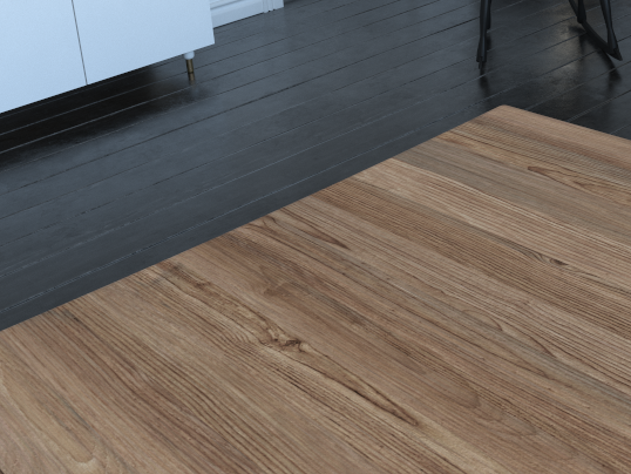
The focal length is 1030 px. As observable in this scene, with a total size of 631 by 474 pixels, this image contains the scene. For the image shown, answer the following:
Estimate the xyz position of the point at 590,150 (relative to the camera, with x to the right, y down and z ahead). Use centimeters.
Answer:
(41, -13, 156)

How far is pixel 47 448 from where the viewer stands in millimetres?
1060

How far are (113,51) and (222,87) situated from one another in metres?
0.46

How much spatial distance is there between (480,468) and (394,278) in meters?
0.35

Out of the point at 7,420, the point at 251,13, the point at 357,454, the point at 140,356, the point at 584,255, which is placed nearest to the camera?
the point at 357,454

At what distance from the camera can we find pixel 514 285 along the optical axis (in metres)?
1.26

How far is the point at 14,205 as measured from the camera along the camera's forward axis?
129 inches

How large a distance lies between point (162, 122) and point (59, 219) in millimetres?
771

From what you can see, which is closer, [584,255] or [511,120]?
[584,255]

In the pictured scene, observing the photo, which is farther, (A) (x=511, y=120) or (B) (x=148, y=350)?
(A) (x=511, y=120)

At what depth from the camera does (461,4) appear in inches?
189

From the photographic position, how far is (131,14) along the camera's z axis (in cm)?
391

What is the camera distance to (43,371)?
3.87ft

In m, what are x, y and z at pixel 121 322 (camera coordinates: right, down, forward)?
(-0.23, 0.10, 1.26)

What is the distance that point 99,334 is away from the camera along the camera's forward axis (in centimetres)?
124

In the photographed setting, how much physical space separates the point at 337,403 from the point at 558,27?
3563mm

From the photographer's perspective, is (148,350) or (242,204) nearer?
(148,350)

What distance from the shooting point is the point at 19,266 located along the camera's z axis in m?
2.91

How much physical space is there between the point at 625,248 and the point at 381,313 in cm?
32

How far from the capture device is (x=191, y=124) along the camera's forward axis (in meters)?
3.75

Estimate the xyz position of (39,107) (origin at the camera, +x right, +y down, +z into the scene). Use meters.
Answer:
(-1.10, -0.51, 4.06)

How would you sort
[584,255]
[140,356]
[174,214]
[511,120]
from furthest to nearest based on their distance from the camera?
[174,214] → [511,120] → [584,255] → [140,356]

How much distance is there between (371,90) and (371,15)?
3.28 ft
